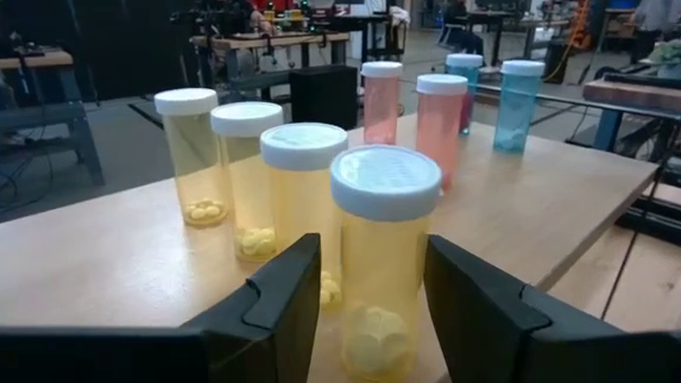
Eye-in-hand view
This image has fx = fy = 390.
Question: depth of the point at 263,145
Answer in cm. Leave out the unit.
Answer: 10.6

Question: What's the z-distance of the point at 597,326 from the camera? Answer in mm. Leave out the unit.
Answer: 60

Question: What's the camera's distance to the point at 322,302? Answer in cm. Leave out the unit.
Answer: 13.2

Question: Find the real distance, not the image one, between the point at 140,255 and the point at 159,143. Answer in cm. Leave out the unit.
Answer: 328.4

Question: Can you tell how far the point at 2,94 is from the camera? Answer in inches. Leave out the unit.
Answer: 85.0

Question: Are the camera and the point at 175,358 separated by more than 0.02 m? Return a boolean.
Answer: True

